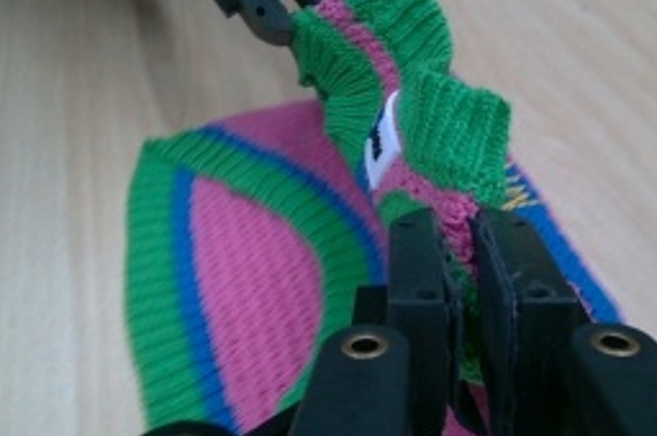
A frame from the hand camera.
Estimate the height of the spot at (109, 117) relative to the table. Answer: 0.000 m
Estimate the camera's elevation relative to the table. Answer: 0.172 m
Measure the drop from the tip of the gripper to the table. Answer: 0.080 m
